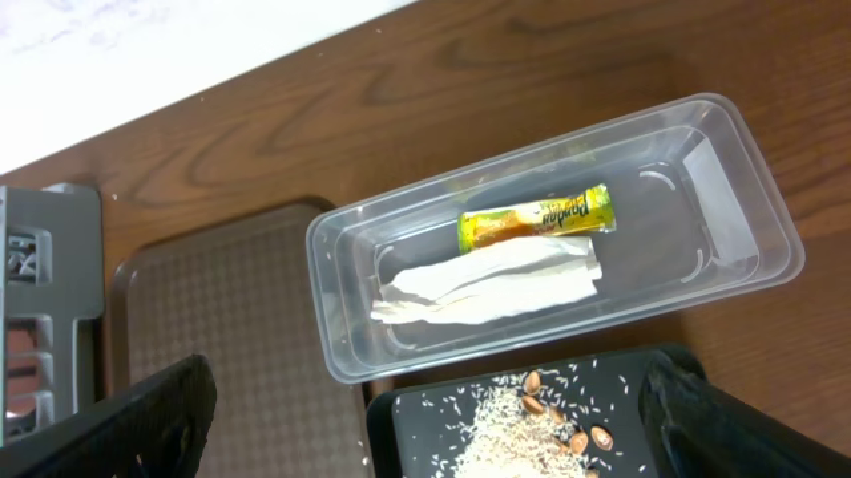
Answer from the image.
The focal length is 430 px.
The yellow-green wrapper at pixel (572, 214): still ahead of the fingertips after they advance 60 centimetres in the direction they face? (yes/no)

No.

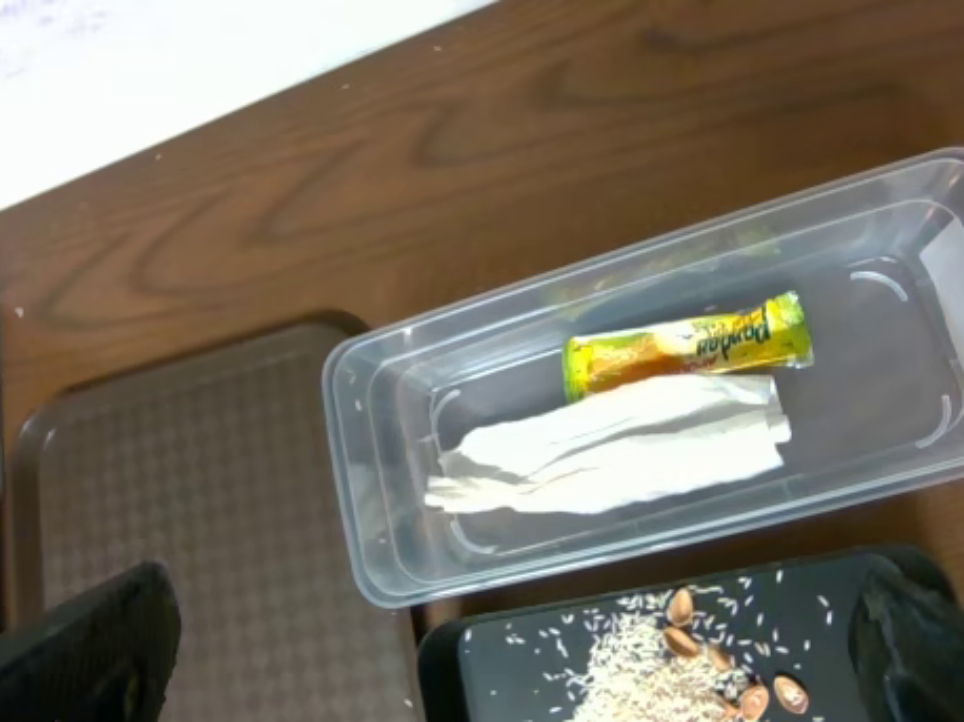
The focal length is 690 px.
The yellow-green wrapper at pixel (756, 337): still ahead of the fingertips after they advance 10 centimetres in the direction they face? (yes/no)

Yes.

